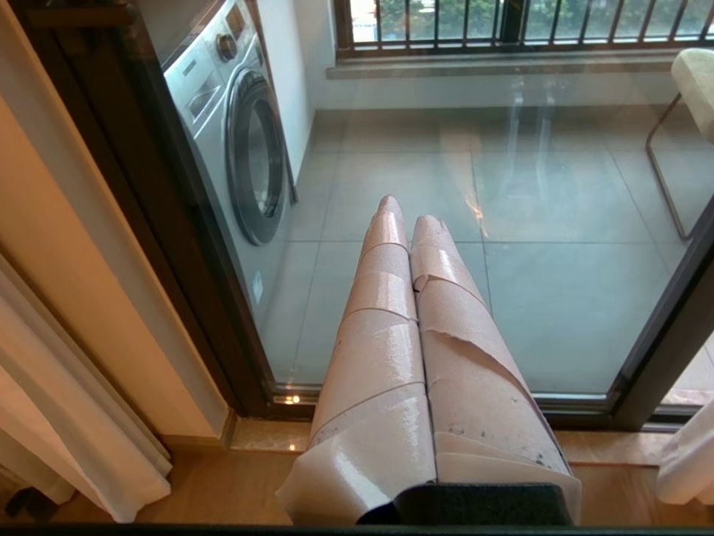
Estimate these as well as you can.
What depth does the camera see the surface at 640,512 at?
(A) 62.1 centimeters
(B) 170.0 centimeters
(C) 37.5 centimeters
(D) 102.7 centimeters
D

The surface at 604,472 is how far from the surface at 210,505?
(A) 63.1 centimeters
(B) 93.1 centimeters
B

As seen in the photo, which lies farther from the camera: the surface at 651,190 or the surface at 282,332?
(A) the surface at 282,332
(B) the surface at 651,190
A

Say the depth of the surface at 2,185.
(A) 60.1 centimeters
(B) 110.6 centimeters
A

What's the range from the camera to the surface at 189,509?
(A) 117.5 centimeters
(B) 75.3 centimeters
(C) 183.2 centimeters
A

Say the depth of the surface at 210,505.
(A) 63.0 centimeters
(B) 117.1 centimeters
B

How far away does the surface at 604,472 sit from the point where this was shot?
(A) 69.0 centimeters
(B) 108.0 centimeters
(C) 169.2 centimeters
B

